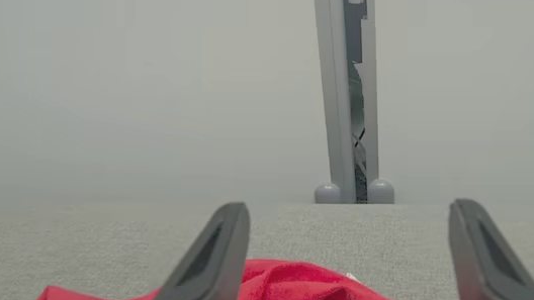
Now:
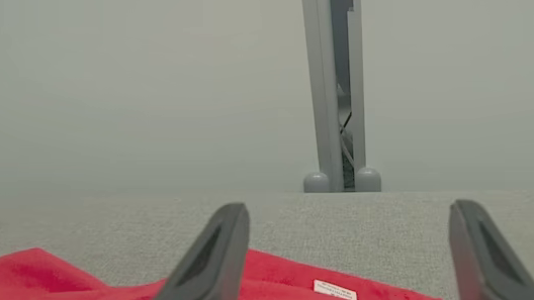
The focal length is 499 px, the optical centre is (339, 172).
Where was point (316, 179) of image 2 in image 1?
[327, 190]
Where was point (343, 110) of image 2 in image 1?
[357, 122]
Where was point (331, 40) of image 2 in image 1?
[344, 49]
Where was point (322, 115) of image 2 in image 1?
[334, 126]
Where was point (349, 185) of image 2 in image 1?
[362, 197]
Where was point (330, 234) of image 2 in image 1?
[332, 247]
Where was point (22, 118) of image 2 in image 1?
[36, 125]
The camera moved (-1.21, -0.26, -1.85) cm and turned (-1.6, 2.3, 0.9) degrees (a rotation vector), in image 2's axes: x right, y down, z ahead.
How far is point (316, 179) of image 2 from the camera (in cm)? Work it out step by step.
Match in image 1: (327, 190)
Lens distortion: small
Corrected for the turn = (327, 190) rotated by (1.6, -2.3, -0.9) degrees = (307, 176)
Parallax in x = 307 - 316 = -9 px, too small to triangulate
Depth by eye ≈ 76.0 cm
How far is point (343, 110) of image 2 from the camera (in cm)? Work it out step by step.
Match in image 1: (357, 122)
Lens distortion: small
Corrected for the turn = (357, 122) rotated by (1.6, -2.3, -0.9) degrees = (336, 108)
Parallax in x = 336 - 343 = -7 px, too small to triangulate
Depth by eye ≈ 72.1 cm
